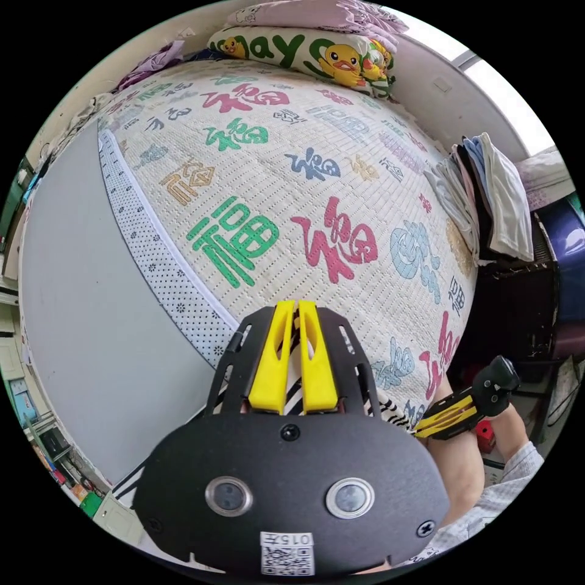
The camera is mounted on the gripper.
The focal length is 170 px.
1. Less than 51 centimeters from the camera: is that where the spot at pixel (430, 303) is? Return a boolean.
True
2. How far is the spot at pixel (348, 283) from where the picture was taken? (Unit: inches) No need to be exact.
Roughly 9 inches
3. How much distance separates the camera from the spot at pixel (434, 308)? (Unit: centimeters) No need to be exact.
Roughly 28 centimeters
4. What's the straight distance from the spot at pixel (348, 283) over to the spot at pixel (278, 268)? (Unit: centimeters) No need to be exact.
Roughly 10 centimeters
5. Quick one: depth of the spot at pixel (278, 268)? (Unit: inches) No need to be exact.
Roughly 8 inches
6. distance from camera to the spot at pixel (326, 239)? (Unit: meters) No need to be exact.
Roughly 0.22 meters
